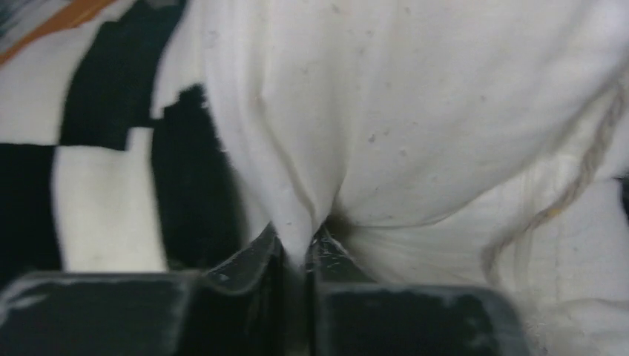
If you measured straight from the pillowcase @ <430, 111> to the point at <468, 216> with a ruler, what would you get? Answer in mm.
It's about 52 millimetres.
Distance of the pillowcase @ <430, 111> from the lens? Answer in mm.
The pillowcase @ <430, 111> sits about 125 millimetres away.
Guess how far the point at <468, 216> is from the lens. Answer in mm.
143 millimetres, roughly.
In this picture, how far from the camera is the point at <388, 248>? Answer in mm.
Close to 148 millimetres.
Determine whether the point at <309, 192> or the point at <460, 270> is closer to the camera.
Pretty sure it's the point at <309, 192>.
